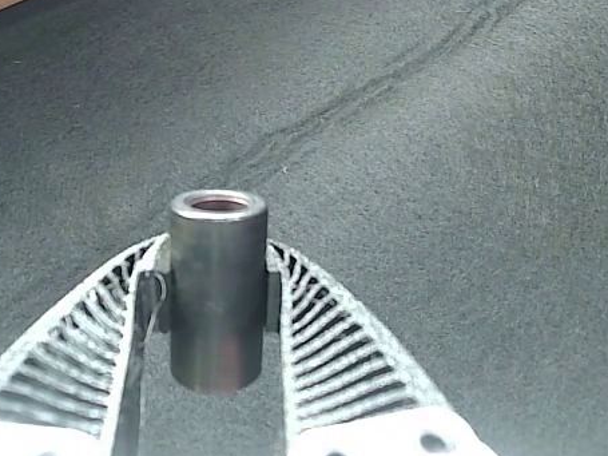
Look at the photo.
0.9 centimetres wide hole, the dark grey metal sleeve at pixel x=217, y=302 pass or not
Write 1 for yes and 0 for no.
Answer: 0
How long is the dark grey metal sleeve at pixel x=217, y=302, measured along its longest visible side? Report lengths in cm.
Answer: 3.9
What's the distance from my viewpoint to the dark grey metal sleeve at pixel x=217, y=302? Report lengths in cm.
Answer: 11.6
